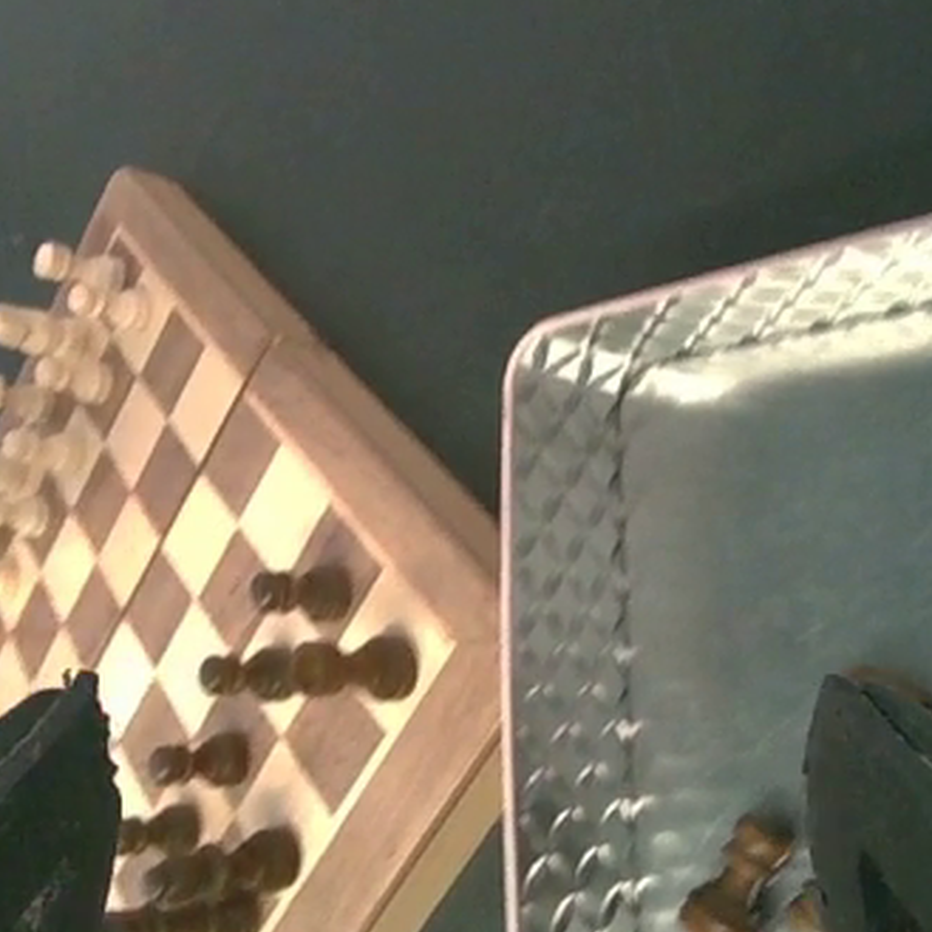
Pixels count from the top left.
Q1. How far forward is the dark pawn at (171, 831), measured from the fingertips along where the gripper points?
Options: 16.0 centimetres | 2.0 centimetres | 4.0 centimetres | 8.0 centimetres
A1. 16.0 centimetres

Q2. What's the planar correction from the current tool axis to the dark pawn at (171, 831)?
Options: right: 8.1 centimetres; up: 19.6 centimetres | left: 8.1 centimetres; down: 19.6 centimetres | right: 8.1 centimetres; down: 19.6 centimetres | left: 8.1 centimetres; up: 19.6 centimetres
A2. left: 8.1 centimetres; down: 19.6 centimetres

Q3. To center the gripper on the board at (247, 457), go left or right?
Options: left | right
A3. left

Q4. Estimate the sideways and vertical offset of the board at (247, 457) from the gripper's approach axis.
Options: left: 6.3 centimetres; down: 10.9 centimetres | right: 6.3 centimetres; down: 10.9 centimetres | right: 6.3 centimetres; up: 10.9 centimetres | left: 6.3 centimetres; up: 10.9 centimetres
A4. left: 6.3 centimetres; down: 10.9 centimetres

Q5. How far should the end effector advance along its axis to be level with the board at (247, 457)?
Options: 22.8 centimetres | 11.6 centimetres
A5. 22.8 centimetres

